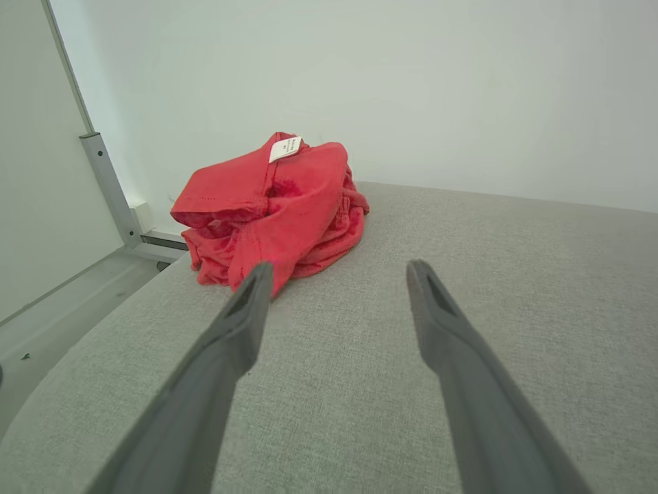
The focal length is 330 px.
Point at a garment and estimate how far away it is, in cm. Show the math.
Pixel: (270, 208)
Opposite edges: (243, 155), (301, 277)
Span in pixels = sqrt((301 - 243)^2 + (277 - 155)^2) = 135 px
True span ≈ 13.6 cm
Distance = focal length * true span / span in pixels = 330 * 13.6 / 135 = 33.2 cm
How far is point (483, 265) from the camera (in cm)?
31.2
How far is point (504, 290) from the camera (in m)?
0.28
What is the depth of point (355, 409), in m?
0.21
